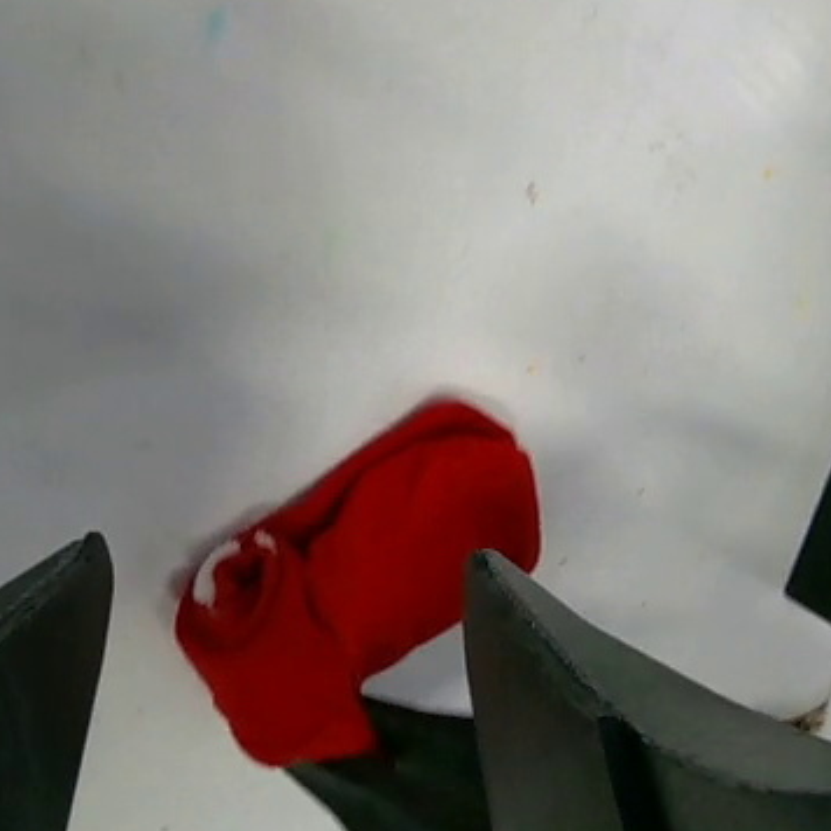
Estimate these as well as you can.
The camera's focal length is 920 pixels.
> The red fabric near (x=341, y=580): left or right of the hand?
right
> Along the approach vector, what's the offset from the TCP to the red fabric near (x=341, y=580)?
5.4 cm
